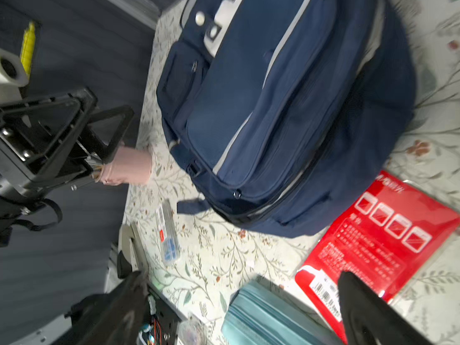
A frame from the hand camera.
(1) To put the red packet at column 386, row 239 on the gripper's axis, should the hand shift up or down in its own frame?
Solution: Down
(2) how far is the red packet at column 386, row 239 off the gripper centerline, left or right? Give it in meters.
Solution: Right: 0.142 m
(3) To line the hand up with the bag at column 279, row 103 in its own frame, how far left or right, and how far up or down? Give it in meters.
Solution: Right: 0.037 m / up: 0.043 m
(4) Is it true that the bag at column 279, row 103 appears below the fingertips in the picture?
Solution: No
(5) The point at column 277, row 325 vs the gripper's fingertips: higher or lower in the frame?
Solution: Lower
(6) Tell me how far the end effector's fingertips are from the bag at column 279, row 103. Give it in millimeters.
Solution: 158 mm
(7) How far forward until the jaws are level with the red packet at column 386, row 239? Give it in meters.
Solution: 0.090 m
